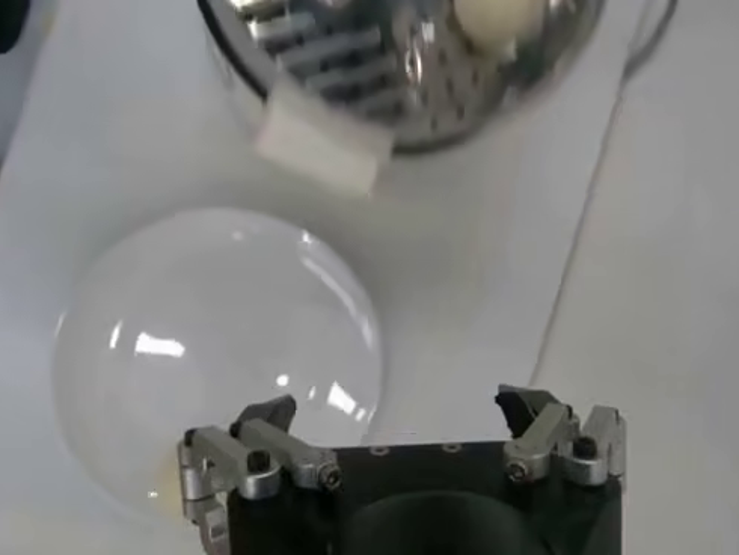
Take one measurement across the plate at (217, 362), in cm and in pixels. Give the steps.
True size ≈ 31.2 cm
Opposite edges: (60, 404), (365, 292)
Size in the image = sqrt((365 - 60)^2 + (404 - 292)^2) = 325 px
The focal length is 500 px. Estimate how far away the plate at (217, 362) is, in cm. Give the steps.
Distance from the camera = focal length * true size / size in the image = 500 * 31.2 / 325 = 48.0 cm
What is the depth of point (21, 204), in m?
0.45
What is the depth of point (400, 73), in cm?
38.5
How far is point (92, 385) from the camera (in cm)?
46.9
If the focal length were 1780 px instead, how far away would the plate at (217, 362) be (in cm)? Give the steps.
Distance from the camera = focal length * true size / size in the image = 1780 * 31.2 / 325 = 170.9 cm
